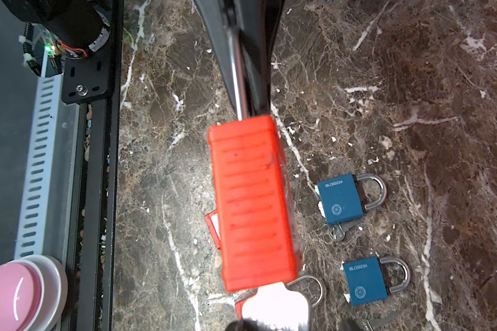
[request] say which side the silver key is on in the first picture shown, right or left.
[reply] right
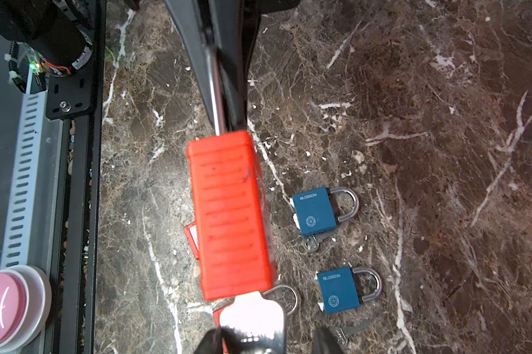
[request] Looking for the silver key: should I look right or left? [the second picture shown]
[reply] right
